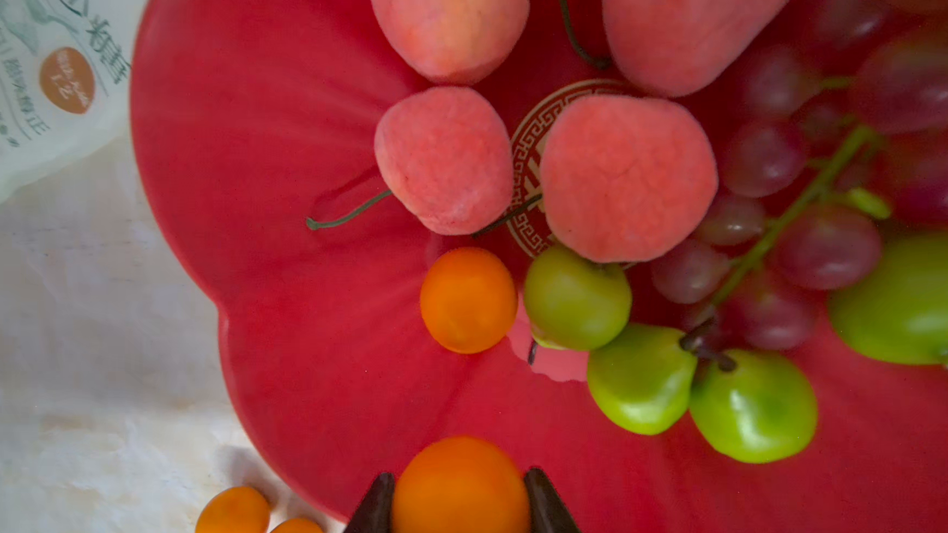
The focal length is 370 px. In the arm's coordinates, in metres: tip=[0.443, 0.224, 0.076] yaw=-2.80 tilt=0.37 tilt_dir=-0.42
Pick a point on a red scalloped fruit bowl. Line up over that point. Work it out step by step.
Red scalloped fruit bowl: pixel (853, 532)
Where the gripper would land: (457, 492)
Offset right in the picture ≈ 0.100 m
Offset up in the picture ≈ -0.010 m
Picture right, in the arm's axes = (cos(yaw), sin(yaw)) = (cos(-2.80), sin(-2.80)) = (-0.942, -0.335)
Picture up, in the arm's axes = (-sin(yaw), cos(yaw)) = (0.335, -0.942)
Move = offset right * picture right + offset up * picture up = 0.100 * (-0.942, -0.335) + (-0.010) * (0.335, -0.942) = (-0.098, -0.024) m
Goal = tip + move = (0.443, 0.224) + (-0.098, -0.024) = (0.345, 0.200) m
Length of the move = sqrt((-0.098)^2 + (-0.024)^2) = 0.101 m
Lined up already (within 0.02 m)? 0.101 >= 0.02, so no
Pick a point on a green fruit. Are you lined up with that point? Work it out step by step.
Green fruit: pixel (752, 407)
Where the gripper would land: (457, 492)
Offset right in the picture ≈ 0.074 m
Offset up in the picture ≈ 0.019 m
Picture right, in the arm's axes = (cos(yaw), sin(yaw)) = (cos(-2.80), sin(-2.80)) = (-0.942, -0.335)
Picture up, in the arm's axes = (-sin(yaw), cos(yaw)) = (0.335, -0.942)
Move = offset right * picture right + offset up * picture up = 0.074 * (-0.942, -0.335) + 0.019 * (0.335, -0.942) = (-0.063, -0.043) m
Goal = tip + move = (0.443, 0.224) + (-0.063, -0.043) = (0.380, 0.181) m
Length of the move = sqrt((-0.063)^2 + (-0.043)^2) = 0.076 m
Lined up (within 0.02 m)? 0.076 >= 0.02, so no
